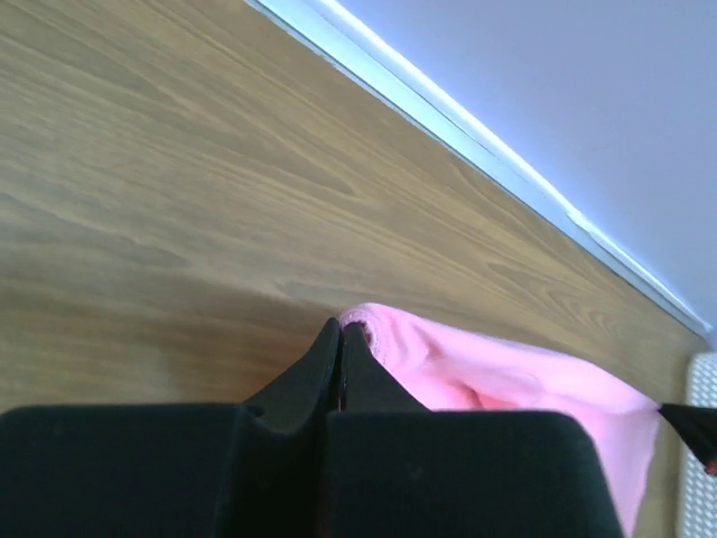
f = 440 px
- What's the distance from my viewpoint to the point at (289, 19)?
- Somewhere near 25.8 cm.
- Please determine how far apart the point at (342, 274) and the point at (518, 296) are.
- Looks like 19.7 cm.
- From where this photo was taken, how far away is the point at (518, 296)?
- About 39.5 cm.
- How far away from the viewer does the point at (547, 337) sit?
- The point at (547, 337) sits about 42.4 cm away.
